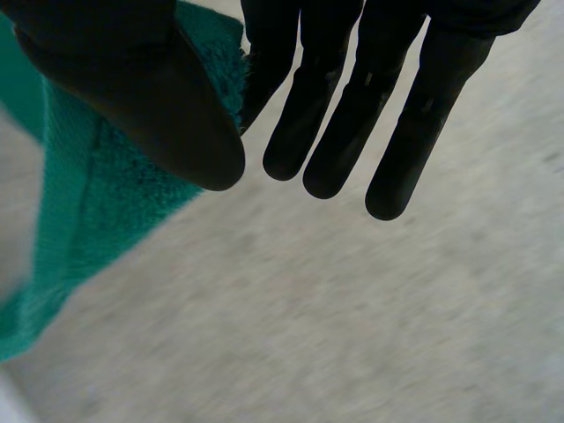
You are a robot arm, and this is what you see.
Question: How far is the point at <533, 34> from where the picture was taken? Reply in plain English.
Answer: The depth is 63.5 centimetres.

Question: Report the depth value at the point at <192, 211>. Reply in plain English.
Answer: Maybe 56.8 centimetres.

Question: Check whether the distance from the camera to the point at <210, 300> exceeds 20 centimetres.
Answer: Yes.

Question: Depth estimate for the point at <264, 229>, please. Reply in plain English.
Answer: The depth is 55.5 centimetres.

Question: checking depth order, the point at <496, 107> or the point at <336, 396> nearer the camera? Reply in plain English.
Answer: The point at <336, 396> is nearer the lens.

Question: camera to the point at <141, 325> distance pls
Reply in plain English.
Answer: Somewhere near 52.5 centimetres.

